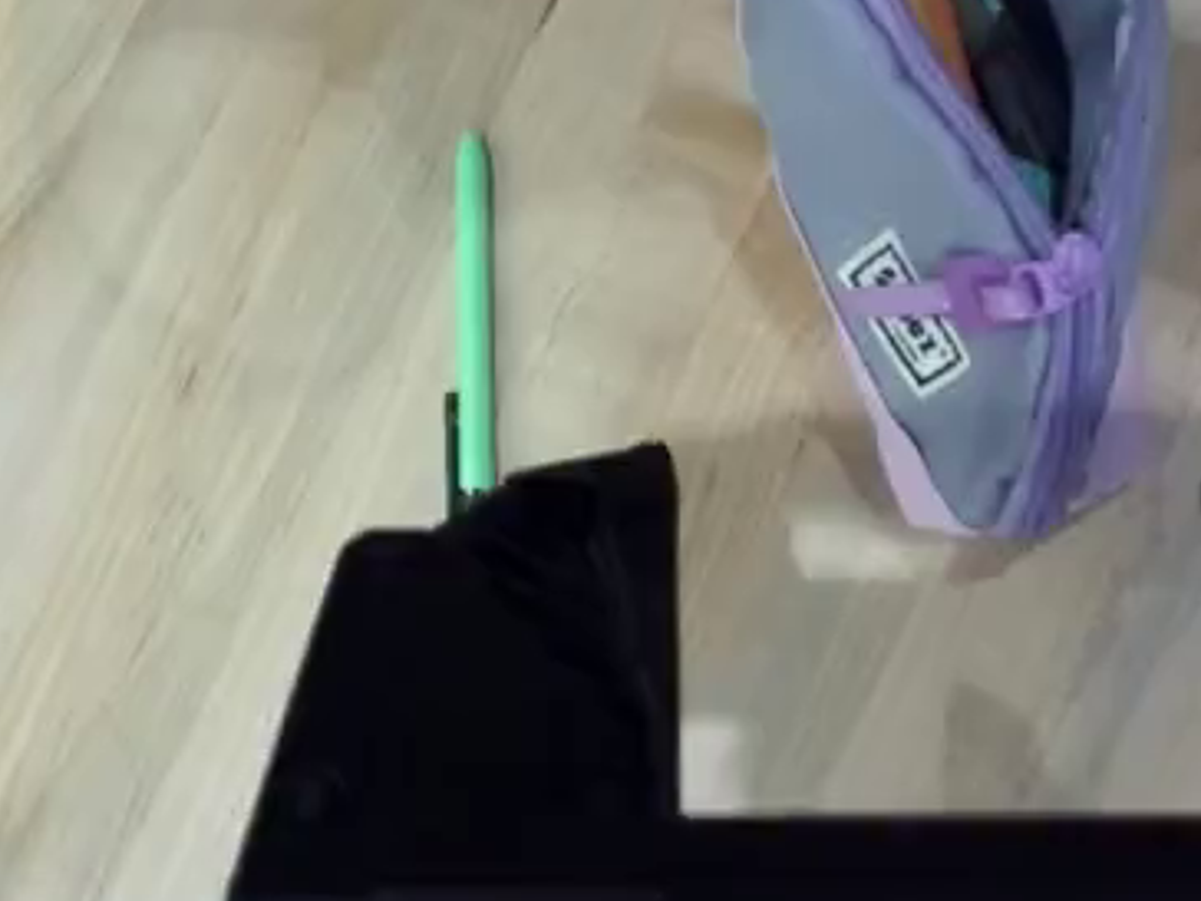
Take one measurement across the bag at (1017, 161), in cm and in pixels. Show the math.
Physical span ≈ 9.7 cm
Opposite edges: (777, 161), (1159, 161)
Span in the image = 1159 − 777 = 382 px
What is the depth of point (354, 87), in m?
0.396
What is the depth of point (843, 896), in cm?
8.7
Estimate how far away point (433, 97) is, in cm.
39.1
